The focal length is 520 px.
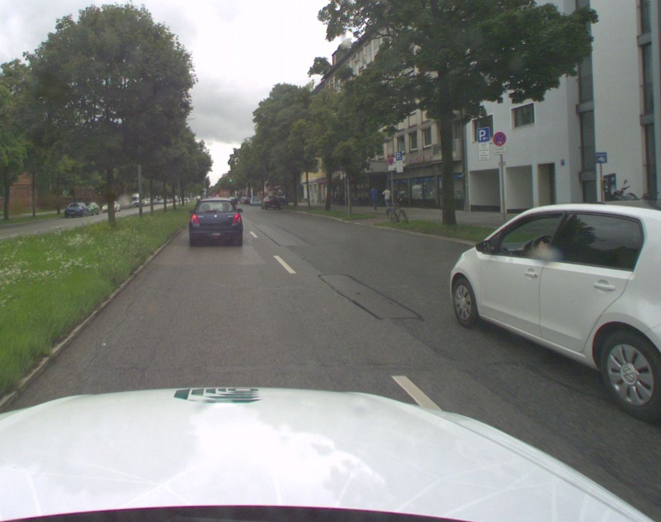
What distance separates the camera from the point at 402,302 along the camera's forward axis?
7797 millimetres

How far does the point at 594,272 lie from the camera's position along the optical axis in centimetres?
451

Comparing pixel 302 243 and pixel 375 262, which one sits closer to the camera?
pixel 375 262

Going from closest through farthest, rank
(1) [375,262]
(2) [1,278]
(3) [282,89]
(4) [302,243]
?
1. (2) [1,278]
2. (1) [375,262]
3. (4) [302,243]
4. (3) [282,89]

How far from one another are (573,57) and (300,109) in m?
29.5

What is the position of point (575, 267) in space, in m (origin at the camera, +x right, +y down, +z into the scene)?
(1.87, 0.01, 4.77)

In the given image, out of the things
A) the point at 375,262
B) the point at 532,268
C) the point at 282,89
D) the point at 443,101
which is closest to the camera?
the point at 532,268

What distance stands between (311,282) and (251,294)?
1532 millimetres

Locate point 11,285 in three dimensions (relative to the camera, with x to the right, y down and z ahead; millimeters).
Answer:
(-4038, 362, 5927)

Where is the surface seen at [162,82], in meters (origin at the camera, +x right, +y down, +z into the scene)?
(-5.80, -6.10, 16.59)

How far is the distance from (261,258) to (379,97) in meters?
8.46

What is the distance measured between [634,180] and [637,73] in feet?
12.8

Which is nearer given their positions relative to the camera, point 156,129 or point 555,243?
point 555,243

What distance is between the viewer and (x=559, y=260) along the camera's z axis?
5385 millimetres

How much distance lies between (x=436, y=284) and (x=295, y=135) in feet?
107

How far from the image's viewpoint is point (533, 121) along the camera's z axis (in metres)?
26.9

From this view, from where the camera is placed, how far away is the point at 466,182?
3288 cm

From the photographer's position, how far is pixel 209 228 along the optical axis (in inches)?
578

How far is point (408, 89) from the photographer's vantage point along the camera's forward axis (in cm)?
1941

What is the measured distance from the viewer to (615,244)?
4660mm

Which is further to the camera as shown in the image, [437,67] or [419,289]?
[437,67]

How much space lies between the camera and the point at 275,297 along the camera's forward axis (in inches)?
308

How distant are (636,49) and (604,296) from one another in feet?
68.0
